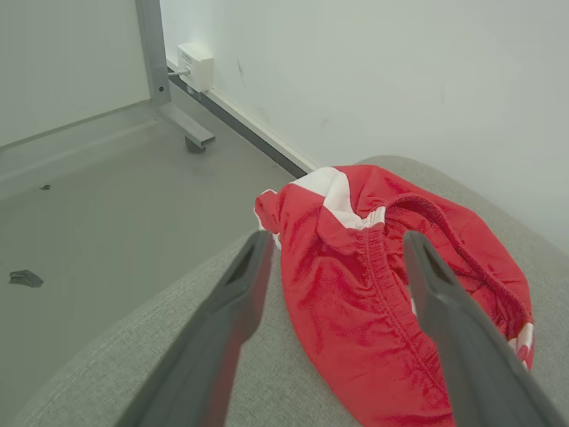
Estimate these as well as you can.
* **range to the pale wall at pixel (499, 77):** 41.7 cm.
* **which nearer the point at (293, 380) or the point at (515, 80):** The point at (293, 380).
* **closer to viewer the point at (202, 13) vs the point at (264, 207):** The point at (264, 207).
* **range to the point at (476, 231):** 27.9 cm.
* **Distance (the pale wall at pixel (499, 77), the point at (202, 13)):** 63.3 cm.
